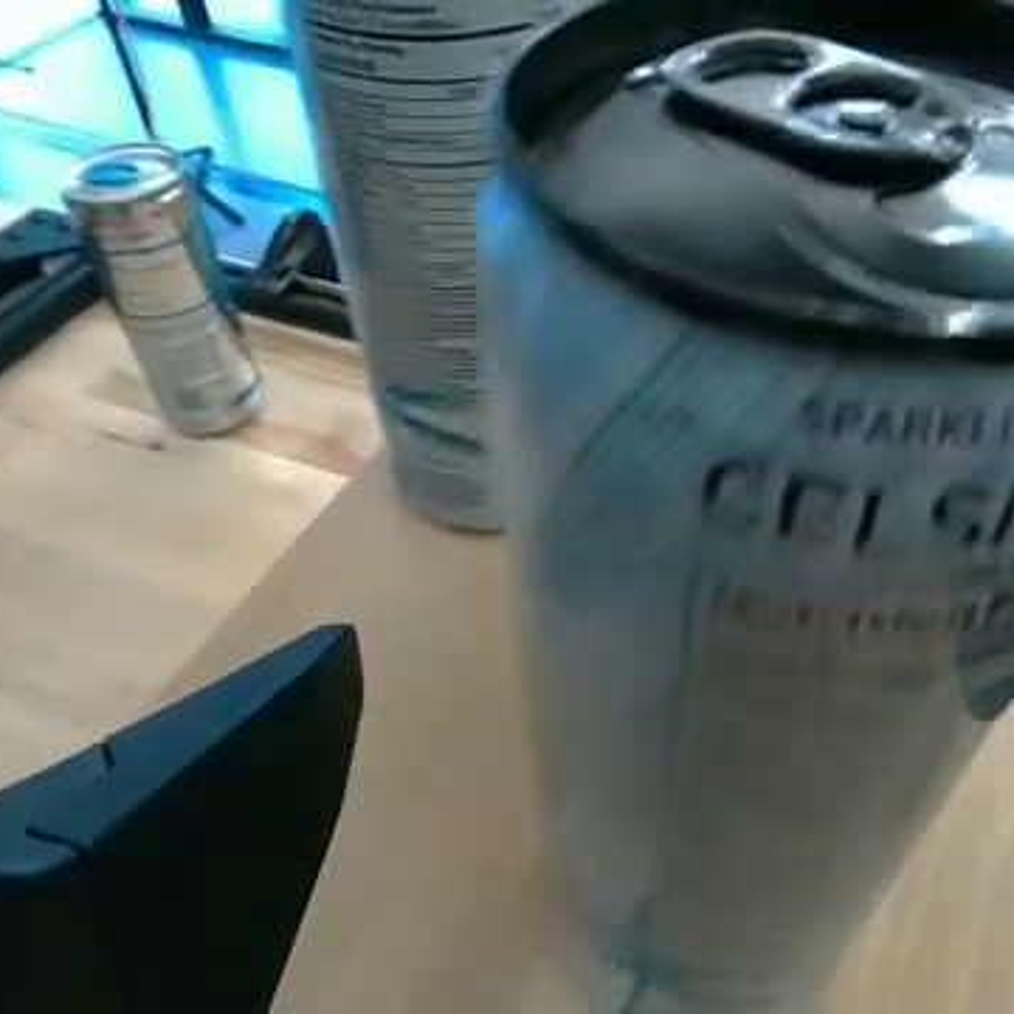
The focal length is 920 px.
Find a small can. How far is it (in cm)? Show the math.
Position in the image: (133, 195)
Edges: (111, 148), (231, 428)
Span in the image = √((231 - 111)² + (428 - 148)²) = 305 px
Actual span ≈ 13.9 cm
Distance = focal length · actual span / span in the image = 920 · 13.9 / 305 = 41.9 cm
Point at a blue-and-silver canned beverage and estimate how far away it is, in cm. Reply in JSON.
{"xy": [877, 226], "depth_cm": 5.9}
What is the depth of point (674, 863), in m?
0.10
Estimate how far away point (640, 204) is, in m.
0.06
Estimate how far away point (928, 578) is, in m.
0.06
